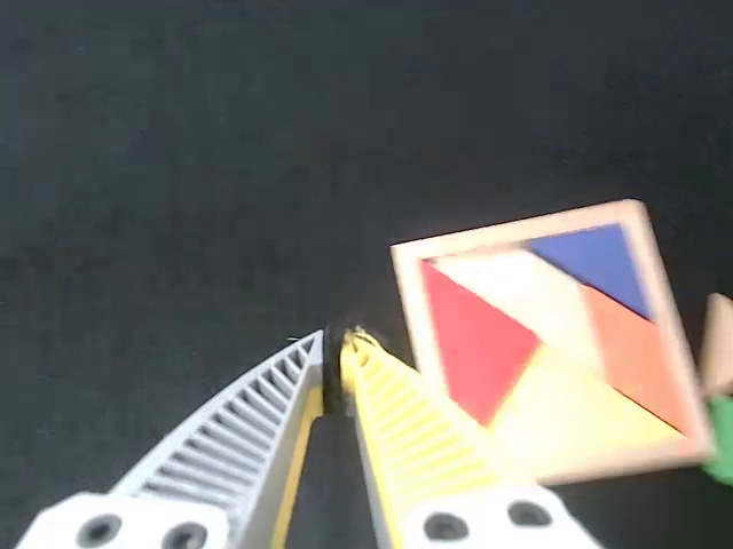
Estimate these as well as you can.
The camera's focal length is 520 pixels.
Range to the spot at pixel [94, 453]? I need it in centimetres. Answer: Approximately 26.4 centimetres
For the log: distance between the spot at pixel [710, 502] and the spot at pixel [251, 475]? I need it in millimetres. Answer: Approximately 237 millimetres
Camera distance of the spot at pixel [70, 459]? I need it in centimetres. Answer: Approximately 26.5 centimetres
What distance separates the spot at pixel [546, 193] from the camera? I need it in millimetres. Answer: Approximately 261 millimetres
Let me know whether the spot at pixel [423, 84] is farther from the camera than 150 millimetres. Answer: Yep
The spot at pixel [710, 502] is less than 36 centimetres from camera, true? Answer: Yep
